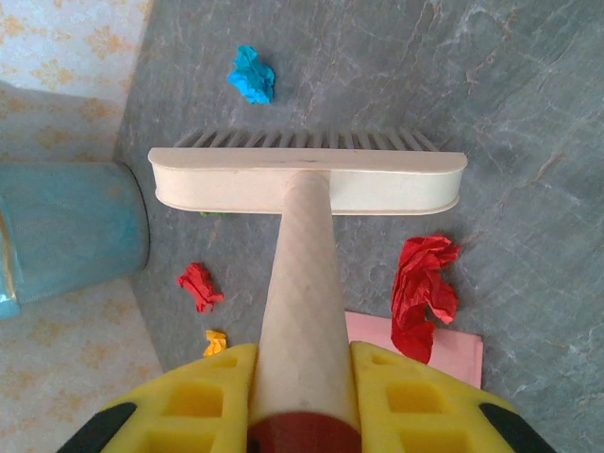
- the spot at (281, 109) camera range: 34.9 cm
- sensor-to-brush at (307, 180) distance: 16.1 cm
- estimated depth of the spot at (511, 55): 20.7 cm
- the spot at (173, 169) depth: 17.2 cm
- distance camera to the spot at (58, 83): 57.6 cm
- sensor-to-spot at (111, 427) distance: 6.2 cm
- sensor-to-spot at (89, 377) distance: 68.9 cm
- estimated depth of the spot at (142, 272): 70.4 cm
